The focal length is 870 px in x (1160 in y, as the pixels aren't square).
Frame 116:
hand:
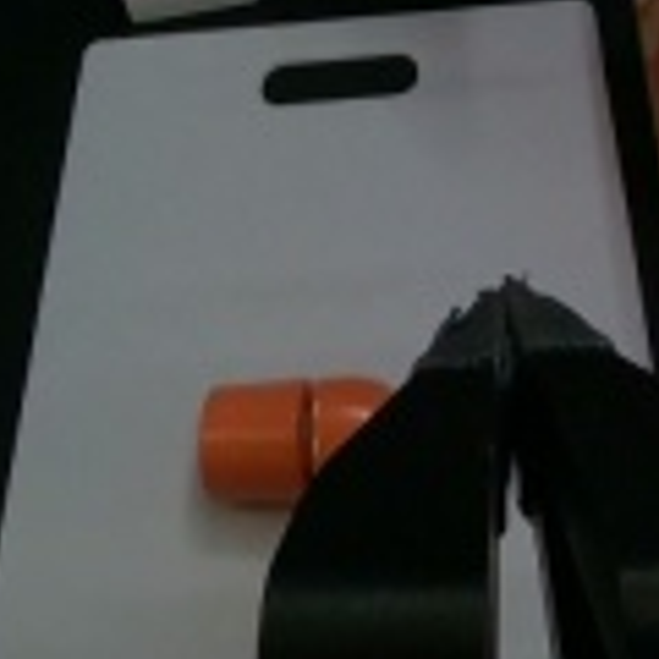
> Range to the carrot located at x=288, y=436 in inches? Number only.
13.1
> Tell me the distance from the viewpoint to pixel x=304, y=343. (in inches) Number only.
15.3
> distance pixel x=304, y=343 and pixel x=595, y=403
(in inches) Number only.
11.5
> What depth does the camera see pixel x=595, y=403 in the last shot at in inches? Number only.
3.9
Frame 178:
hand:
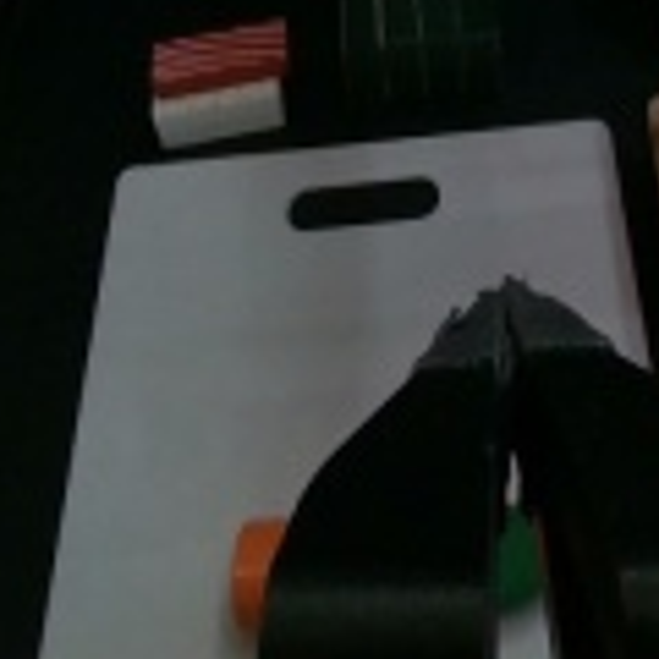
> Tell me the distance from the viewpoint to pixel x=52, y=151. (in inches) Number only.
20.5
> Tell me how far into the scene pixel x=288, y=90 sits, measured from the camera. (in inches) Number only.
20.0
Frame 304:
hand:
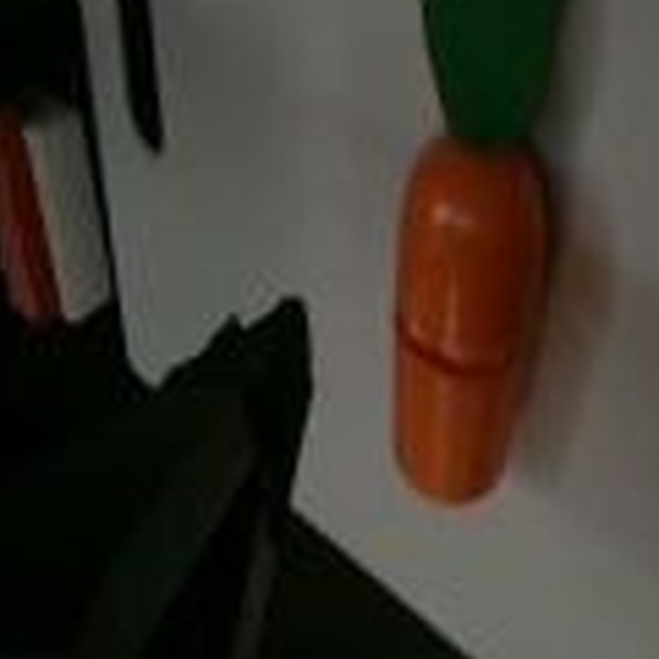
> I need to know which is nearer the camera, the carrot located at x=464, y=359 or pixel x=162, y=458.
pixel x=162, y=458
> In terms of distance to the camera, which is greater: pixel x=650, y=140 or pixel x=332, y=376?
pixel x=332, y=376
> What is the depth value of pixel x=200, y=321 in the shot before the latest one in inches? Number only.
17.7
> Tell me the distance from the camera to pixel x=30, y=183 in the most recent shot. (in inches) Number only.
14.6
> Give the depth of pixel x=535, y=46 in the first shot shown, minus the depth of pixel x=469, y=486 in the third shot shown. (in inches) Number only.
7.9
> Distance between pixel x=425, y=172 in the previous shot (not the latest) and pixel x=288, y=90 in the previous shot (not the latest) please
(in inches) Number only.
3.8
